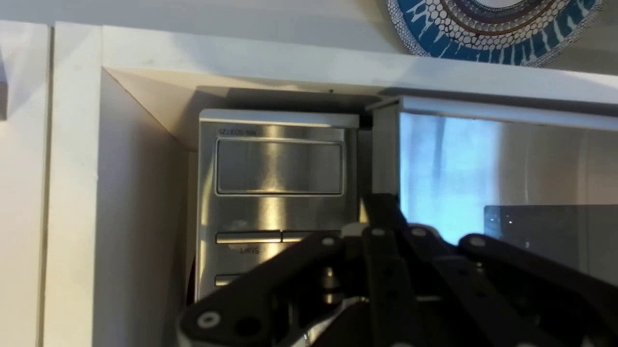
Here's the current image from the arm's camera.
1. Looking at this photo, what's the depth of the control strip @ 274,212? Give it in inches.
7.3in
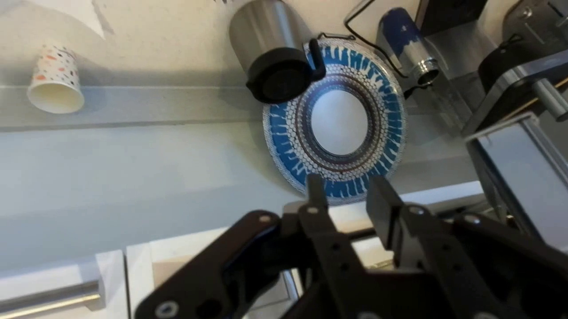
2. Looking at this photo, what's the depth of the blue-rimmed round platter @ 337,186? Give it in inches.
32.5in
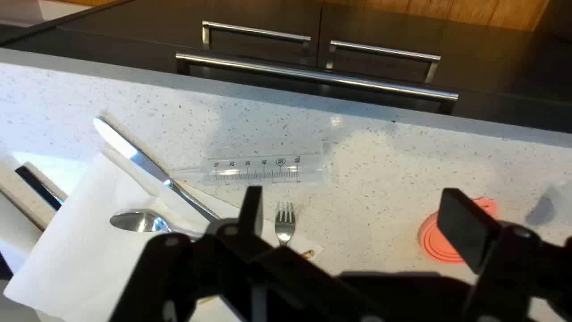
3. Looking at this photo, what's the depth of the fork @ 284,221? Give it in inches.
15.7in
